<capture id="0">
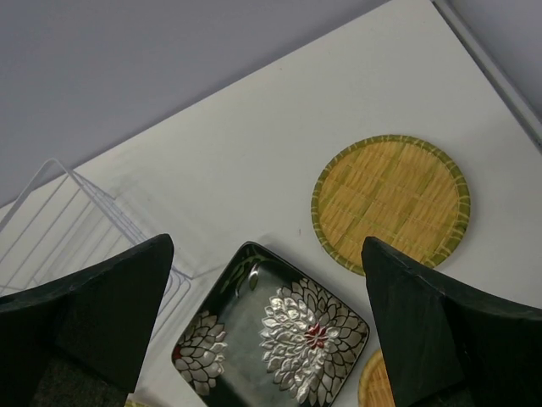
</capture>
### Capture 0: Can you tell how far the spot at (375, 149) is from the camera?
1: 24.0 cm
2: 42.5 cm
2: 42.5 cm

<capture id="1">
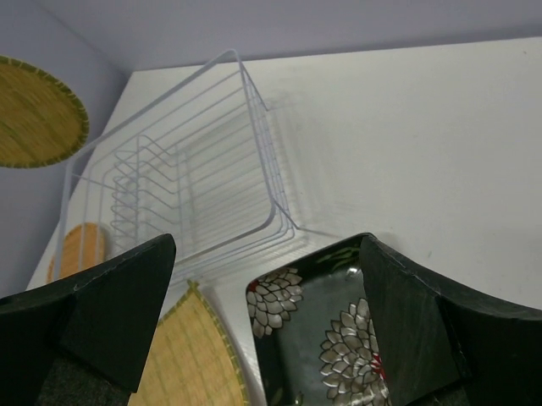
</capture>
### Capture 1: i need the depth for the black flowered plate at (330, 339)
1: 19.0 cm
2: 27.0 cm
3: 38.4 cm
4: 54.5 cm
3: 38.4 cm

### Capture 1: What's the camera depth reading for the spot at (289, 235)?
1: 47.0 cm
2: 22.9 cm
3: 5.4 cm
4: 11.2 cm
1: 47.0 cm

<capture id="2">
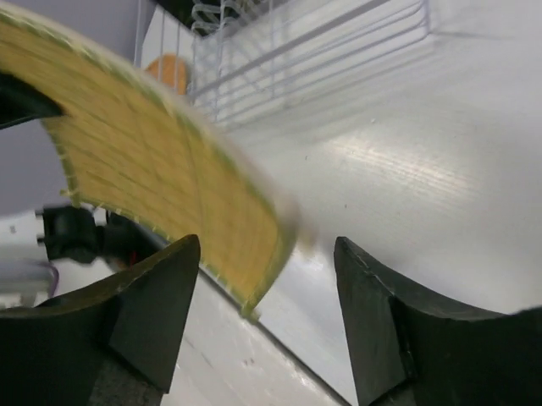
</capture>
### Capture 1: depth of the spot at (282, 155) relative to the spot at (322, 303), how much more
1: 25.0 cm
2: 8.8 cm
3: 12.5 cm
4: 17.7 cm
3: 12.5 cm

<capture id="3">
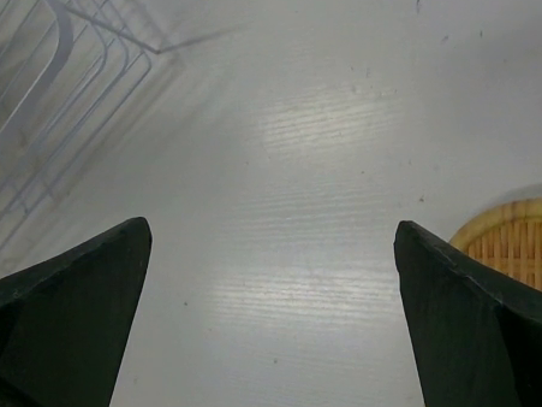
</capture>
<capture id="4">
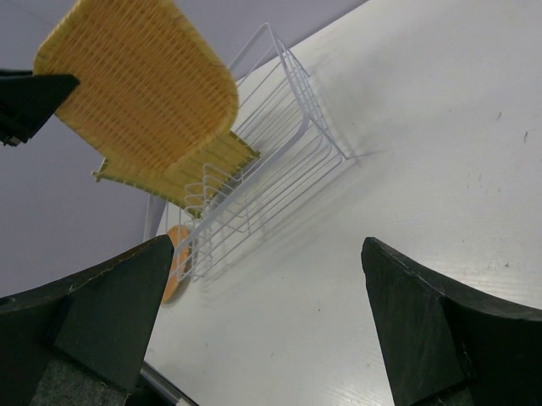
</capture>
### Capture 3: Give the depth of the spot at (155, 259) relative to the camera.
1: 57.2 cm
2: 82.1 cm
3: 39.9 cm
3: 39.9 cm

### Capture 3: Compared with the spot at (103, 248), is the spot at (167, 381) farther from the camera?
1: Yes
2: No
1: Yes

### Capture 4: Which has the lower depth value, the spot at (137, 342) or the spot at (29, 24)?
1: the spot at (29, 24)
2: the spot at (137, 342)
2: the spot at (137, 342)

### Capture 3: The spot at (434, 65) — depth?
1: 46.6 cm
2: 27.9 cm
2: 27.9 cm

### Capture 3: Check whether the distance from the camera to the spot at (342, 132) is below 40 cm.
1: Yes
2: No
1: Yes

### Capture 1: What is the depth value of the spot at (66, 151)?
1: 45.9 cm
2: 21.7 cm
1: 45.9 cm

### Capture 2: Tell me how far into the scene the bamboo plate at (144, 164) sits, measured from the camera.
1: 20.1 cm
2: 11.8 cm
1: 20.1 cm

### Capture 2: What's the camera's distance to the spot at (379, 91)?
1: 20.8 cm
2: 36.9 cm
2: 36.9 cm

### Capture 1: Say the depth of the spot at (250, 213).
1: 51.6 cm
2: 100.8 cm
1: 51.6 cm

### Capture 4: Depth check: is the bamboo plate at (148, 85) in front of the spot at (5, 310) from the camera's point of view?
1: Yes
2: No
2: No

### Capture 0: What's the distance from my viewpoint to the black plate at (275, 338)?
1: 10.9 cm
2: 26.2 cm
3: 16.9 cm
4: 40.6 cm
4: 40.6 cm

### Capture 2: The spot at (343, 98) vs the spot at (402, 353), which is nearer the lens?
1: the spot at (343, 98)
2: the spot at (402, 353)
2: the spot at (402, 353)

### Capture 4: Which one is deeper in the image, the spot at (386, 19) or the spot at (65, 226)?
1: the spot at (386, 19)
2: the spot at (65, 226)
2: the spot at (65, 226)

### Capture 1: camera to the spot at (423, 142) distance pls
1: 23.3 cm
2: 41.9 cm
2: 41.9 cm

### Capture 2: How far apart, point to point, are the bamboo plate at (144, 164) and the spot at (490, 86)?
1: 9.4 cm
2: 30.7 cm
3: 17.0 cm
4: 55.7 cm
2: 30.7 cm

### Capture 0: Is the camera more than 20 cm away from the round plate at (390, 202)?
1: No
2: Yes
2: Yes

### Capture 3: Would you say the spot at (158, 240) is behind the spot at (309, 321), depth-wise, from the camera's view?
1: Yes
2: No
1: Yes

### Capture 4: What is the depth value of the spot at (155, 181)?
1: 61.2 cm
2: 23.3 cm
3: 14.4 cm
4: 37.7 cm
1: 61.2 cm

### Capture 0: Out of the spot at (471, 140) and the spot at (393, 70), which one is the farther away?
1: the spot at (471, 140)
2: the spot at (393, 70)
2: the spot at (393, 70)

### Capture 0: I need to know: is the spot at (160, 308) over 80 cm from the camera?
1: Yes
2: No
2: No

